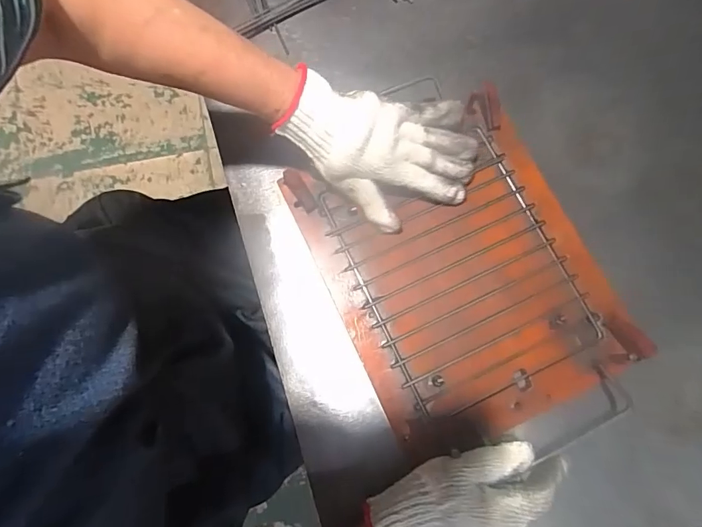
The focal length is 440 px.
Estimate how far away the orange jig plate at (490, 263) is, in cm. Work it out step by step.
Opposite edges: (471, 95), (604, 379)
Real size: about 30.7 cm
Apparent size = sqrt((604 - 471)^2 + (379 - 95)^2) = 314 px
Depth = focal length * real size / apparent size = 440 * 30.7 / 314 = 43.0 cm
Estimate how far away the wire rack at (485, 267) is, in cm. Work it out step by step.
Opposite edges: (398, 196), (558, 451)
Real size: about 28.8 cm
Apparent size = sqrt((558 - 398)^2 + (451 - 196)^2) = 301 px
Depth = focal length * real size / apparent size = 440 * 28.8 / 301 = 42.1 cm
